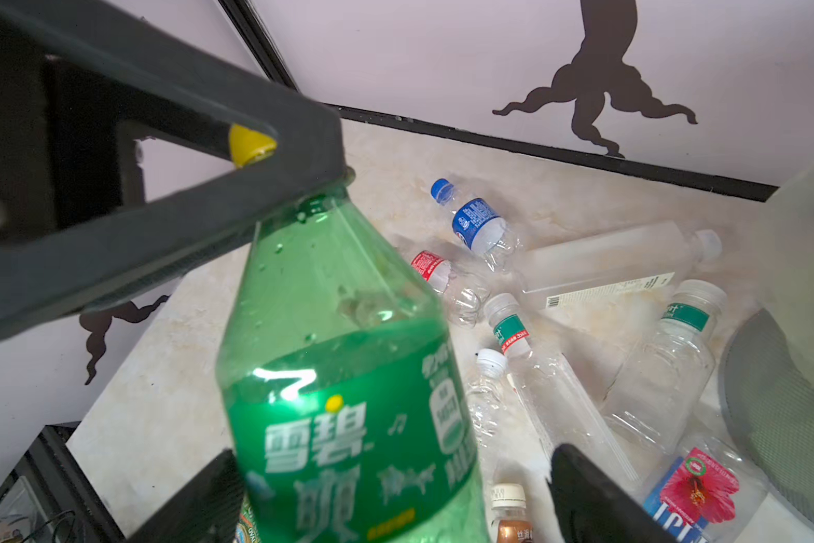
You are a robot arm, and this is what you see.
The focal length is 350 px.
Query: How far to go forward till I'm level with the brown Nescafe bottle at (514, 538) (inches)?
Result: Estimated 4.4 inches.
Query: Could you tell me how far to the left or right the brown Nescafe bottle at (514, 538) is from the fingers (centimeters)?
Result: Just about 11.0 centimeters to the right.
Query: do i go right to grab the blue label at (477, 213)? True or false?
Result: True
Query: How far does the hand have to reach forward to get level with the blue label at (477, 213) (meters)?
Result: 0.360 meters or so.
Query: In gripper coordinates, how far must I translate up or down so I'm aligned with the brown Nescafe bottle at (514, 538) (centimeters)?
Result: Move the gripper 25.5 centimeters down.
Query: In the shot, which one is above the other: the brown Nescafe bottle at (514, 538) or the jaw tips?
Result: In the shot, the jaw tips are above the brown Nescafe bottle at (514, 538).
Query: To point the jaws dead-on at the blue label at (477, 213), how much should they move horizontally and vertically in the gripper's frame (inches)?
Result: Shift 4.3 inches to the right and 2.2 inches down.
